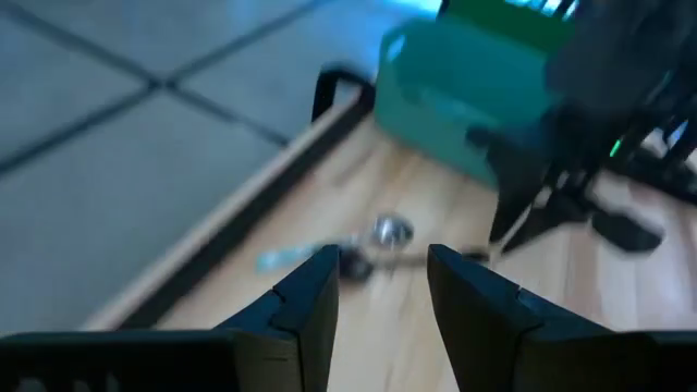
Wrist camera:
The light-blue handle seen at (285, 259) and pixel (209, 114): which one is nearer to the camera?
The light-blue handle seen at (285, 259)

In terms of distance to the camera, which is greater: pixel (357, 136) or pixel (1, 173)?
Pixel (1, 173)

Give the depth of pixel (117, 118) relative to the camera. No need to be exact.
5 feet

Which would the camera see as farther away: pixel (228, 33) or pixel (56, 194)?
Pixel (228, 33)

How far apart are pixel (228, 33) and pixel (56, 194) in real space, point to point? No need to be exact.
5 feet

